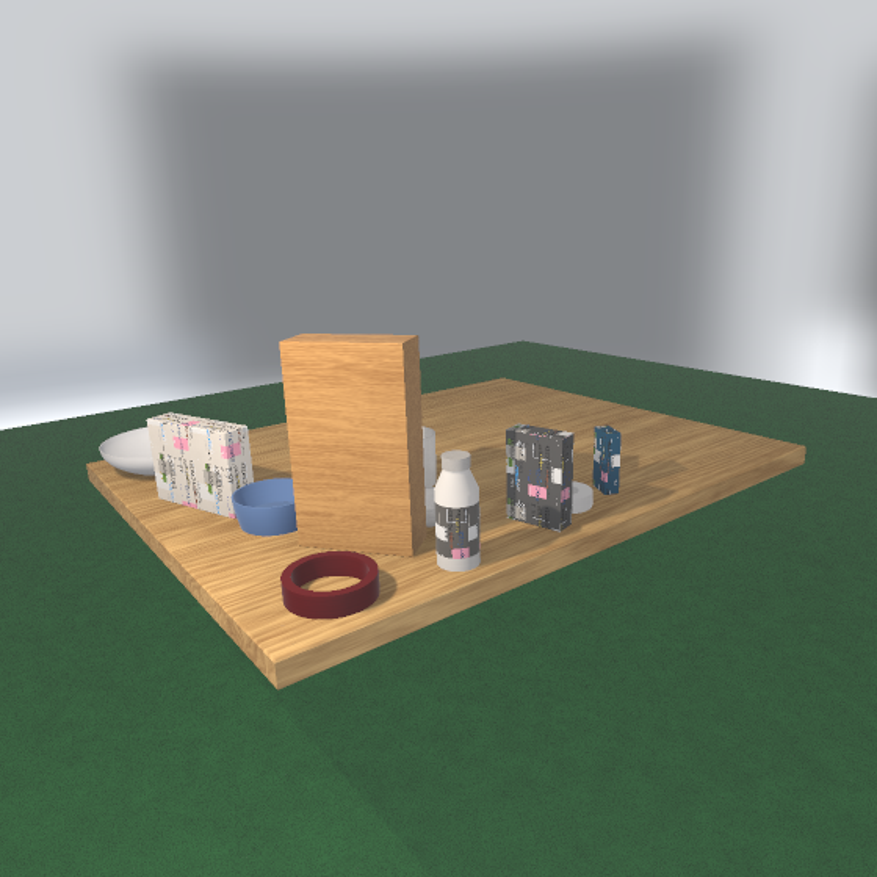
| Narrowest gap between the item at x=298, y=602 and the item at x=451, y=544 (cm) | 7.1 |
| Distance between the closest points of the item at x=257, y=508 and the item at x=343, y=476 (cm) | 1.0 |
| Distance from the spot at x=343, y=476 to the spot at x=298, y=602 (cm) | 15.8 |
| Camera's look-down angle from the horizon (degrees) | 17 |
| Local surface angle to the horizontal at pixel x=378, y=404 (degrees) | 90 |
